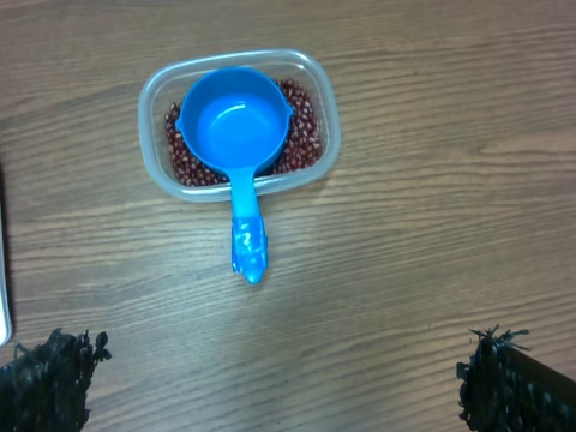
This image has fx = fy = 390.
Which one is less deep in the scene, the spot at pixel x=495, y=383 or the spot at pixel x=23, y=123?

The spot at pixel x=495, y=383

ok so the spot at pixel x=331, y=21 and the spot at pixel x=52, y=280, which one is further away from the camera in this shot

The spot at pixel x=331, y=21

How far away from the viewer does the spot at pixel x=214, y=196 sit? Give it in cm.

30.8 cm

